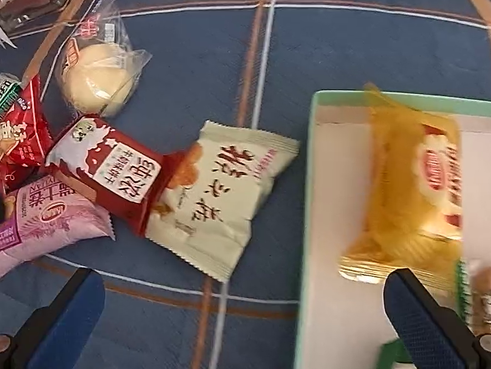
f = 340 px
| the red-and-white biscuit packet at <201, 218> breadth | 5.4cm. |
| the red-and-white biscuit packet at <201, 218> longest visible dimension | 8.7cm. |
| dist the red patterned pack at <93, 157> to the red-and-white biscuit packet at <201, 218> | 7.3cm. |
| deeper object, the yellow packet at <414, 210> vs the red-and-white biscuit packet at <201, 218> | The red-and-white biscuit packet. |
